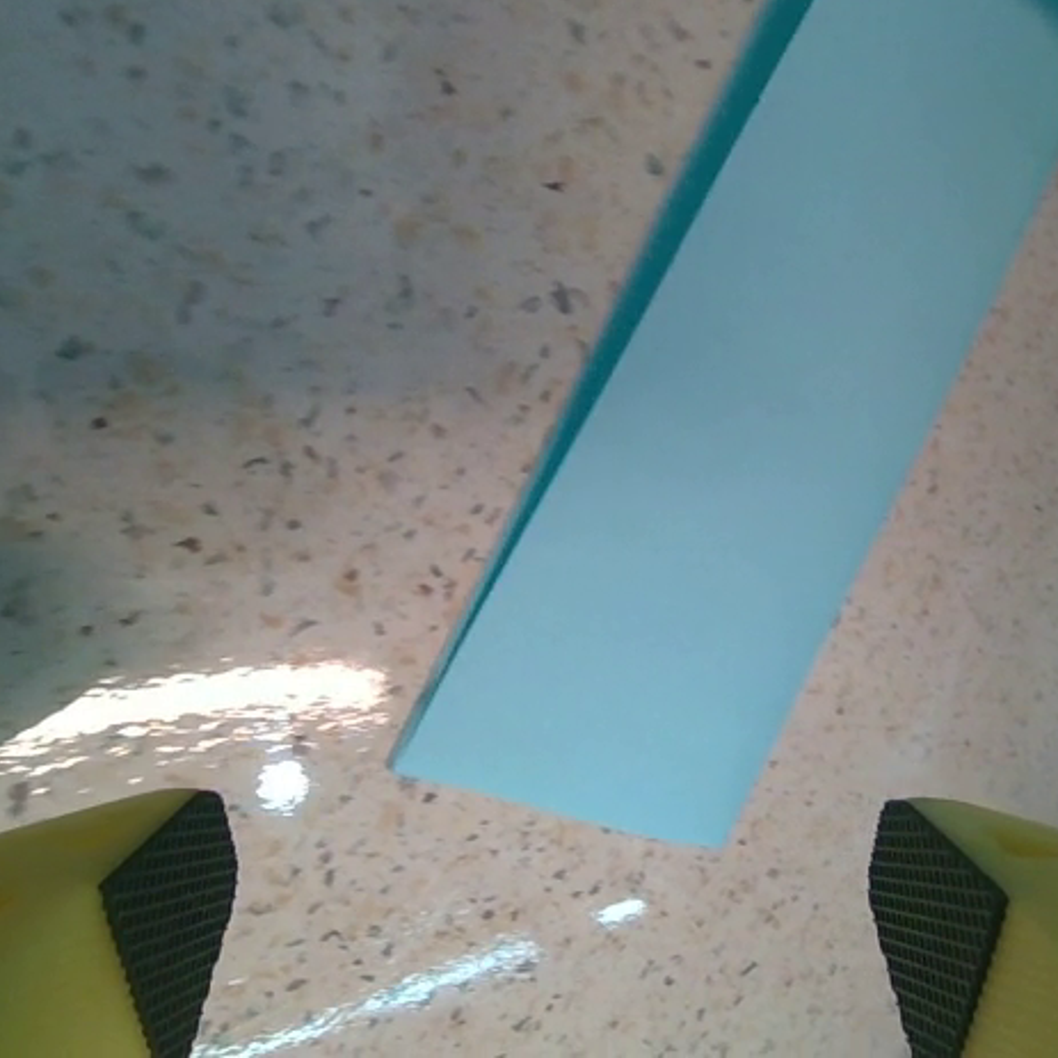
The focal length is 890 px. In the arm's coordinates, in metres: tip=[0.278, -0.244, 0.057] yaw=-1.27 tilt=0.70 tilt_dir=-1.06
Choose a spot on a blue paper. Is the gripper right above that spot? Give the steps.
Blue paper: at (739, 435)
Spot straight below the gripper: (345, 664)
Gap right in the picture ≈ 0.082 m
Gap up in the picture ≈ 0.021 m
Picture right, in the arm's axes = (cos(yaw), sin(yaw)) = (cos(-1.27), sin(-1.27)) = (0.296, -0.955)
Picture up, in the arm's axes = (-sin(yaw), cos(yaw)) = (0.955, 0.296)
Move = gap right * picture right + gap up * picture up = 0.082 * (0.296, -0.955) + 0.021 * (0.955, 0.296) = (0.044, -0.072) m
Goal = tip + move = (0.278, -0.244) + (0.044, -0.072) = (0.322, -0.316) m
Distance to move = sqrt(0.044^2 + (-0.072)^2) = 0.084 m
Lined up (within 0.02 m)? 0.084 >= 0.02, so no
